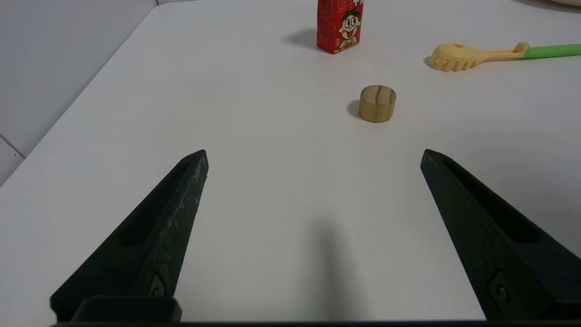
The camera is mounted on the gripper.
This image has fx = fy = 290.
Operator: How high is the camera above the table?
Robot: 17.8 centimetres.
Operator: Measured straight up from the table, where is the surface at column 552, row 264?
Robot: 10.7 centimetres.
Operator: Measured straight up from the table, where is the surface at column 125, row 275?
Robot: 11.5 centimetres.
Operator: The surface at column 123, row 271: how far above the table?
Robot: 11.5 centimetres.
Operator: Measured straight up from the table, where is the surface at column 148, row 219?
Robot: 10.8 centimetres.
